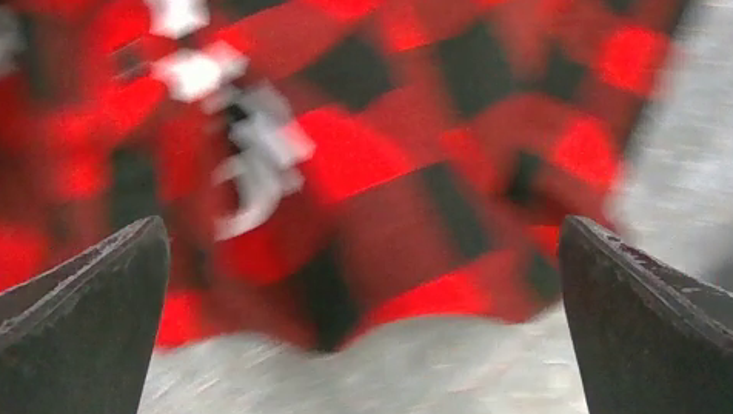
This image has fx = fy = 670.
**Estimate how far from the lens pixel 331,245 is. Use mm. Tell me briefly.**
The camera sees pixel 331,245 at a depth of 233 mm.

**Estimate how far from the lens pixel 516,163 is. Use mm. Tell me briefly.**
The camera sees pixel 516,163 at a depth of 294 mm.

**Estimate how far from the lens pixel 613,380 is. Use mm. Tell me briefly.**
The camera sees pixel 613,380 at a depth of 118 mm.

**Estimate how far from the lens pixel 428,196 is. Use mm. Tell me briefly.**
The camera sees pixel 428,196 at a depth of 234 mm.

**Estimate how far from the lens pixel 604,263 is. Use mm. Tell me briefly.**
The camera sees pixel 604,263 at a depth of 121 mm.

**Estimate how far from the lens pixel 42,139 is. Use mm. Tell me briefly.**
The camera sees pixel 42,139 at a depth of 242 mm.

